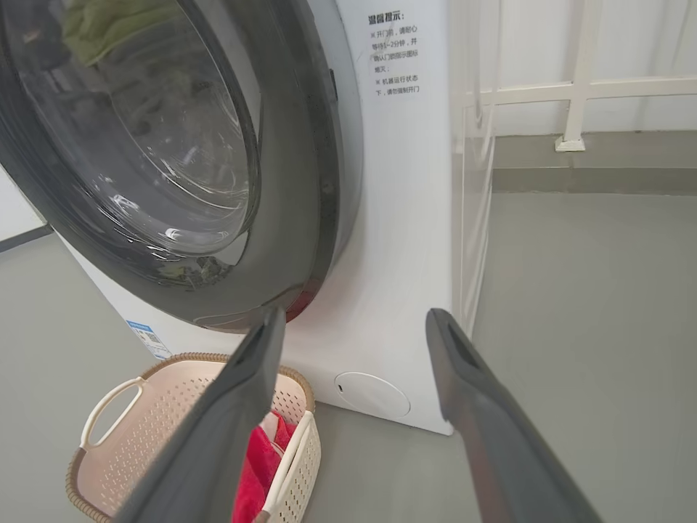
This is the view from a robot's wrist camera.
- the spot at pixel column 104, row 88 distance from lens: 34.8 cm
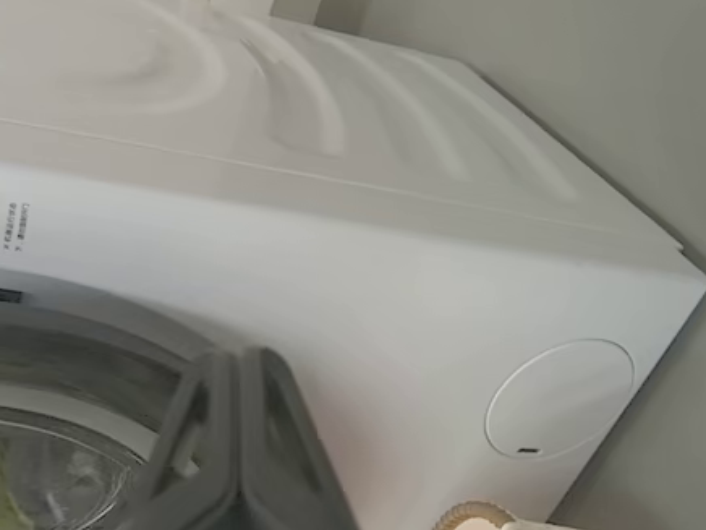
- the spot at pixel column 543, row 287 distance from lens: 49.2 cm
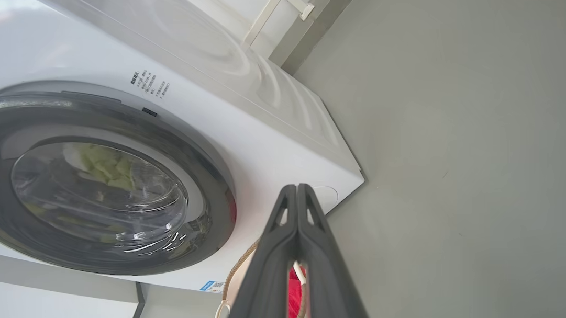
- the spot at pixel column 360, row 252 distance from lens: 51.0 cm
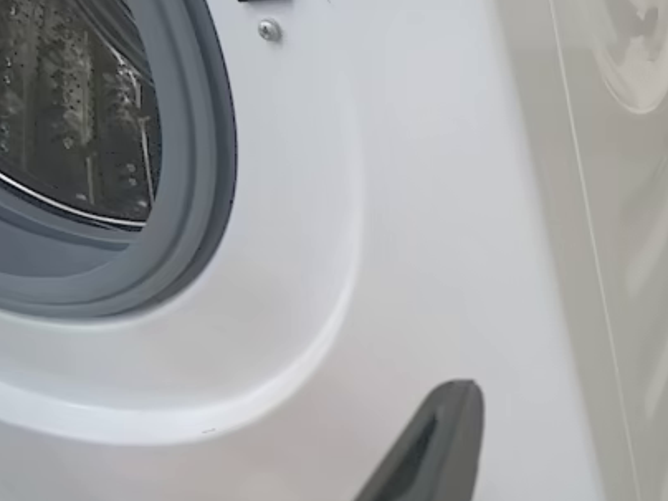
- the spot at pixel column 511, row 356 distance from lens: 33.8 cm
